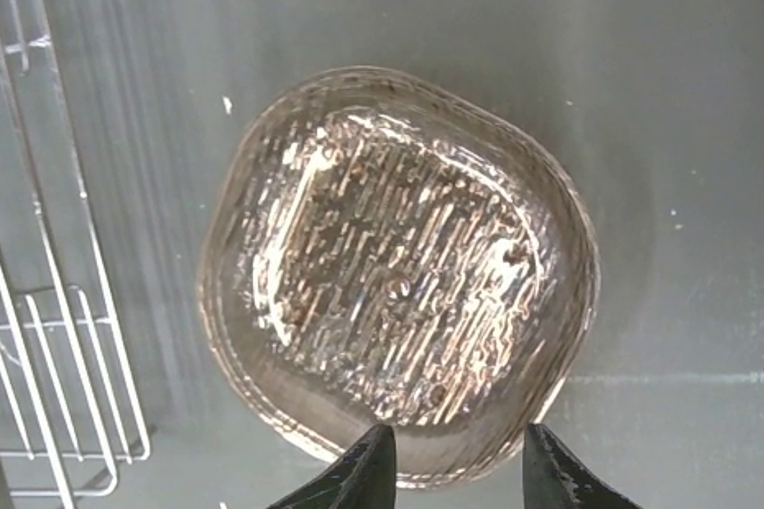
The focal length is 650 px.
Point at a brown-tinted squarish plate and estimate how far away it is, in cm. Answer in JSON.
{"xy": [400, 278], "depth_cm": 24.5}
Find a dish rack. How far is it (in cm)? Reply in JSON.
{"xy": [38, 319], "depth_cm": 30.8}
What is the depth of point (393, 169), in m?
0.236
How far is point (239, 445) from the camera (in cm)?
29.9
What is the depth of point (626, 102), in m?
0.221
